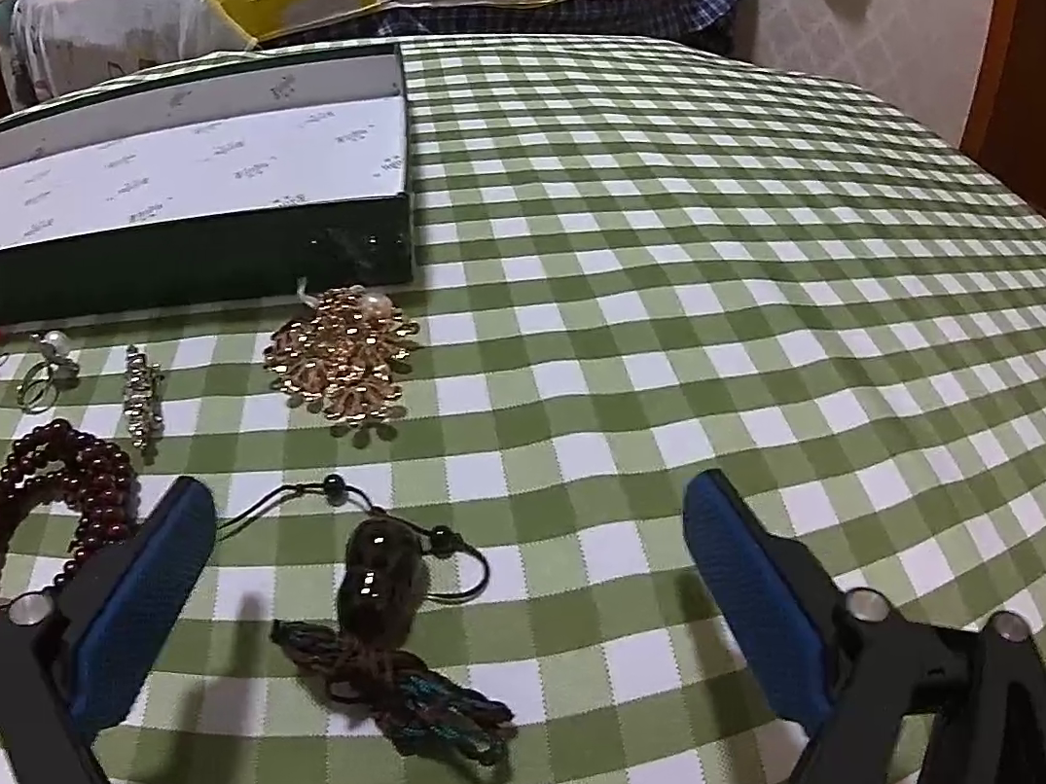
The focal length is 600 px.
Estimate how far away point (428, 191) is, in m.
0.262
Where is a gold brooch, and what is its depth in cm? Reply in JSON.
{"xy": [337, 357], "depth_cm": 17.4}
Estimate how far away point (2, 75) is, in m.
1.580
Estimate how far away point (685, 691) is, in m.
0.097
